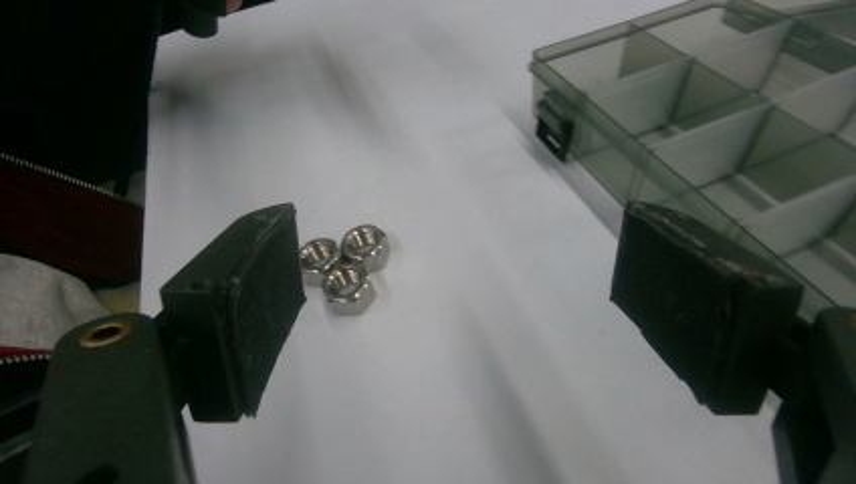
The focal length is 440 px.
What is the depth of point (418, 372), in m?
0.175
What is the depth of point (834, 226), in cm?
18.2
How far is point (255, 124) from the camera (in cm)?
31.1
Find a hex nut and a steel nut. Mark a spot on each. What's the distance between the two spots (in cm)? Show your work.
Hex nut: pixel (319, 251), depth: about 21.1 cm
Steel nut: pixel (364, 240), depth: about 21.0 cm
Gap in the image plane: about 2.2 cm
Depth gap = 21.1 - 21.0 = 0.1 cm
Straight-line distance = sqrt(gap in the image plane^2 + depth gap^2) = sqrt(2.2^2 + 0.1^2) = 2.2 cm
